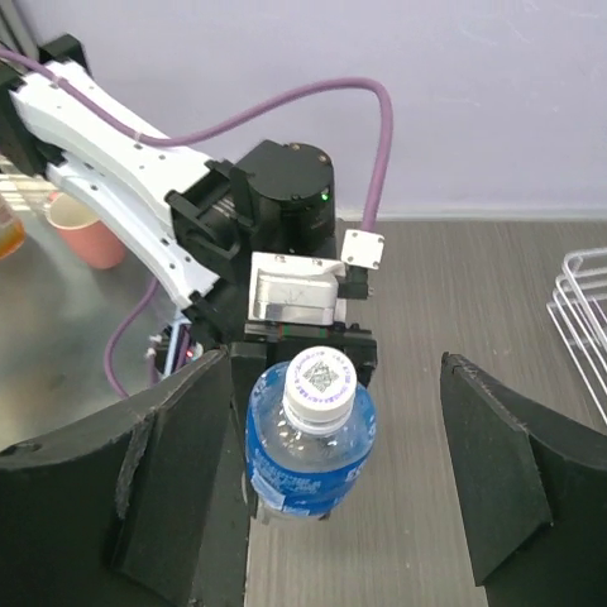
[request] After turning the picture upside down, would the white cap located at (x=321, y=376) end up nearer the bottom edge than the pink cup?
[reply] no
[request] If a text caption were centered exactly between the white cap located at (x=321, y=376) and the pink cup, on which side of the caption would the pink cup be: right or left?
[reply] left
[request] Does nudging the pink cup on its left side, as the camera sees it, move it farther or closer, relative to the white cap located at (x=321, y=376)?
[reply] closer
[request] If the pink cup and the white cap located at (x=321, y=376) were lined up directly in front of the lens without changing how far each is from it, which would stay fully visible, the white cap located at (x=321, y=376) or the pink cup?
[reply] the white cap
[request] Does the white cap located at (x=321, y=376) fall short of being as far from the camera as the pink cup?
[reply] yes
